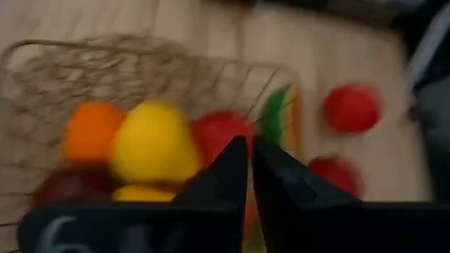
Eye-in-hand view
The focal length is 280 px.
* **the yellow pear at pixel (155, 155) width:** 77 mm
